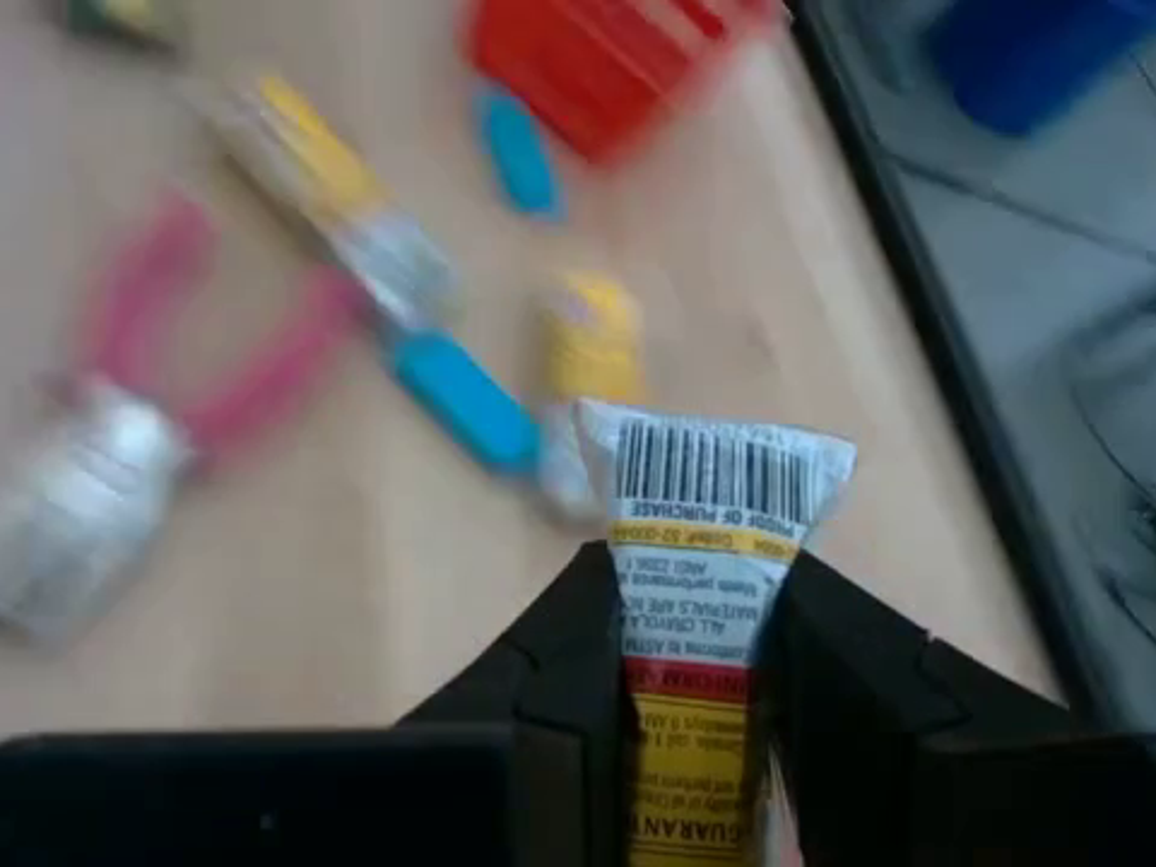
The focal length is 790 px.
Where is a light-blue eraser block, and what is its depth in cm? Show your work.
Position in the image: (439, 372)
Endpoints: (401, 337), (534, 466)
Size in the image = √((534 − 401)² + (466 − 337)²) = 185 px
Actual size ≈ 6.0 cm
Depth = focal length × actual size ÷ size in the image = 790 × 6.0 ÷ 185 = 25.6 cm
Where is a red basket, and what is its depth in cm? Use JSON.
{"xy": [598, 59], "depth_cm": 31.1}
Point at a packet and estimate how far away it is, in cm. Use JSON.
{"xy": [721, 485], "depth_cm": 9.2}
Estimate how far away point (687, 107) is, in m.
0.416
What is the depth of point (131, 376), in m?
0.212
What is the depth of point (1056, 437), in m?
2.039
